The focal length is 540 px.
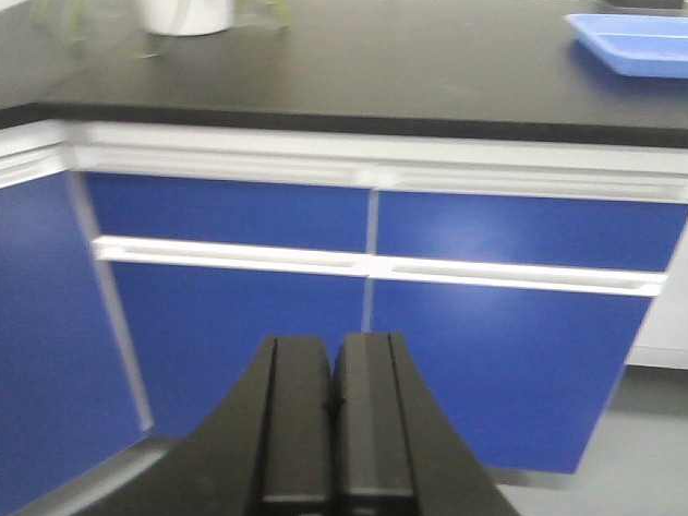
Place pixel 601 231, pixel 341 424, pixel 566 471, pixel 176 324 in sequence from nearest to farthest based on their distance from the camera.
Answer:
pixel 341 424, pixel 601 231, pixel 176 324, pixel 566 471

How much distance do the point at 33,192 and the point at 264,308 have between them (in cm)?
34.0

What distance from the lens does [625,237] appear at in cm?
68.6

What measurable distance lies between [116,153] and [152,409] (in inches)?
20.20

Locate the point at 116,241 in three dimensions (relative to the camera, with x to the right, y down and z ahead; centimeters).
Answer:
(-32.2, -2.3, 75.9)

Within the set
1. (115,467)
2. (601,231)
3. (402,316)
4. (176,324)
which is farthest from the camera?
(115,467)

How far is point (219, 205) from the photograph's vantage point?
70.7cm

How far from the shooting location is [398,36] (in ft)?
2.79

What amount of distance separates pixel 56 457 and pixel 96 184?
0.48 metres

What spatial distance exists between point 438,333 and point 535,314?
5.42 inches

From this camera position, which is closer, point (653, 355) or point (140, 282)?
point (140, 282)

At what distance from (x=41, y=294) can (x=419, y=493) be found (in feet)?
2.55

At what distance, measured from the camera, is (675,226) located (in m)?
0.67

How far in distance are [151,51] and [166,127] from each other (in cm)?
20.0

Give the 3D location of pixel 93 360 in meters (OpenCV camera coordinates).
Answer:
(-0.388, 0.159, 0.839)

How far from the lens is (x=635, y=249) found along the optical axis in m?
0.69

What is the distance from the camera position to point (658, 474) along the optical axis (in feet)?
3.62

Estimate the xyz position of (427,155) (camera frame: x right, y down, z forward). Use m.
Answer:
(0.097, -0.117, 0.614)

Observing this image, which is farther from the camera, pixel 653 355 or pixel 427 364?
pixel 653 355

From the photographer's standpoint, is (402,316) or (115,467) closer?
(402,316)

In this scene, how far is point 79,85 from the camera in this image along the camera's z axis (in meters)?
0.66

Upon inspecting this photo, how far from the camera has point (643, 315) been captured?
2.481 feet

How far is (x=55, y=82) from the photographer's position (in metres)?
0.66
